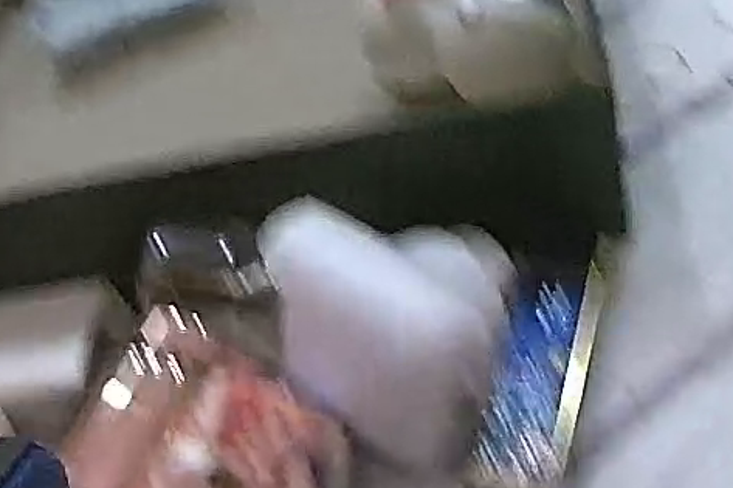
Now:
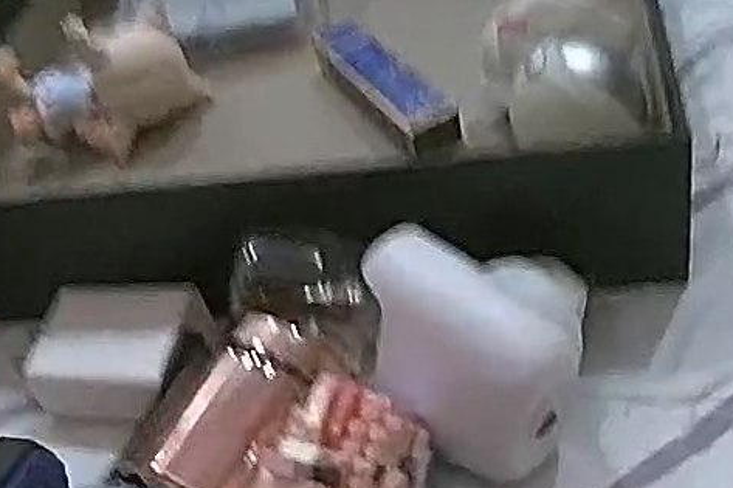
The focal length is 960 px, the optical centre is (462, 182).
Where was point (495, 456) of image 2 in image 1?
[415, 443]
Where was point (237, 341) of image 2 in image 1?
[142, 340]
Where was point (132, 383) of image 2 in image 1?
[53, 388]
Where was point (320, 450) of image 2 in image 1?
[215, 456]
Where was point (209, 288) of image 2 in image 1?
[124, 285]
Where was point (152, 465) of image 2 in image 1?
hidden
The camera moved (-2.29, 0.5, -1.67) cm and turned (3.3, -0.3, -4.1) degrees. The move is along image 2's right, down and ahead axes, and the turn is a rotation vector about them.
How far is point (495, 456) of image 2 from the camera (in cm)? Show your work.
Match in image 1: (415, 443)
Lens distortion: too large to triangulate
Depth ~ 22.6 cm
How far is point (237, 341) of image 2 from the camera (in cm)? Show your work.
Match in image 1: (142, 340)
Lens distortion: too large to triangulate
Depth ~ 23.6 cm
